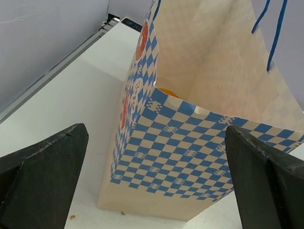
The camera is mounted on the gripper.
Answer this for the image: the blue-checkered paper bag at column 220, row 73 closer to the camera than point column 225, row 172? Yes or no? no
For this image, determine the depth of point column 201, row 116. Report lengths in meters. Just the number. 0.202
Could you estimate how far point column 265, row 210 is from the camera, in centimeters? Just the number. 9.1
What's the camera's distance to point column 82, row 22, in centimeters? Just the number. 61.9
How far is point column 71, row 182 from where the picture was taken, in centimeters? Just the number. 12.9
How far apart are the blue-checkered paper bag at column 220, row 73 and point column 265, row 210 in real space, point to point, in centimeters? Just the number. 33.4
